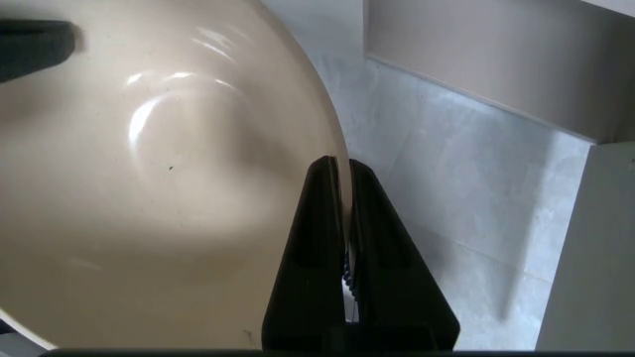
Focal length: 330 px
### How far off is the surface at (597, 248) from whoever took this picture? (in cm)
Maybe 44 cm.

### From the surface at (433, 212), how far is the surface at (145, 178)? (in cm)
Roughly 57 cm in a straight line.

### Would you say the surface at (478, 317) or the surface at (35, 258) is farther from the camera?
The surface at (478, 317) is more distant.

### Give the depth of the surface at (145, 178) relative to the camera. (in cm)
Somewhere near 16 cm.

### From where this photo was taken, how far away is the bowl near (149, 170)? (in cm)
Looks like 16 cm.

### Depth estimate for the surface at (515, 269), please. (in cm)
Estimated at 61 cm.

### Say whether the surface at (92, 77) sits closer to the lens than the surface at (433, 212) does. Return a boolean.
True

